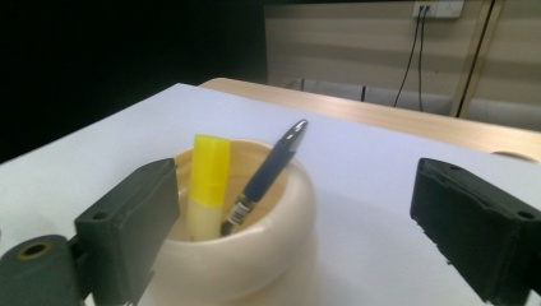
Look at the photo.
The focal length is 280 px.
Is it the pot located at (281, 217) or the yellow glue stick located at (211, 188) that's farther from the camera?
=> the yellow glue stick
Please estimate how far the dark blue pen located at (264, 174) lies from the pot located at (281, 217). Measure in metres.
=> 0.032 metres
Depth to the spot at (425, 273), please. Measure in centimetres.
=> 19.0 centimetres
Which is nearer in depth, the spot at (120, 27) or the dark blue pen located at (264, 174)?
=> the dark blue pen located at (264, 174)
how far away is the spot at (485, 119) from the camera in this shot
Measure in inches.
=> 57.9 inches
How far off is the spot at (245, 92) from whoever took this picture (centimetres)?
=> 54.7 centimetres
